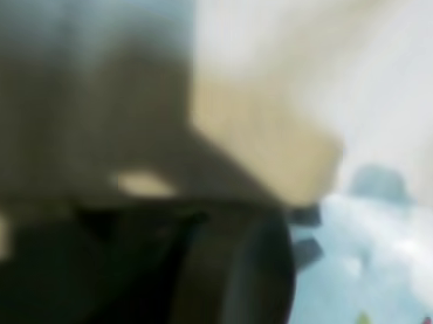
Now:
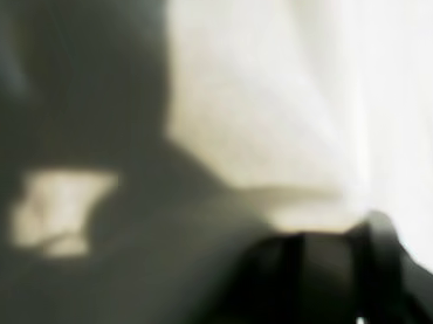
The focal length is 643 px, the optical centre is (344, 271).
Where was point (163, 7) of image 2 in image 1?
out of view
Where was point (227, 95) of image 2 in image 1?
out of view
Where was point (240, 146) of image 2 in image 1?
out of view
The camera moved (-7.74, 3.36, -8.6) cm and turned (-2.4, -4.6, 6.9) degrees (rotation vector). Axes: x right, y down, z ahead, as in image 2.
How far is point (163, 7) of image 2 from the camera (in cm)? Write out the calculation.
In image 1: out of view, so can't triangulate
Depth by eye ≈ 11.4 cm
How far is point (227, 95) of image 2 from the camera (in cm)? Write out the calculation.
In image 1: out of view, so can't triangulate
Depth by eye ≈ 12.3 cm
